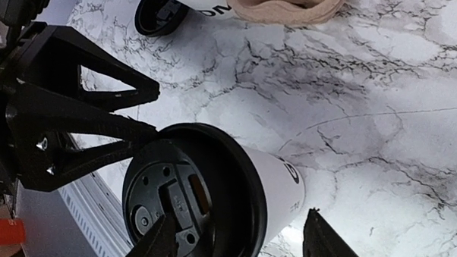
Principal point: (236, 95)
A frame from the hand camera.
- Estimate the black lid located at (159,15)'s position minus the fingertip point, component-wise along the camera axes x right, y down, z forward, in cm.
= (-10.2, -15.6, 23.1)
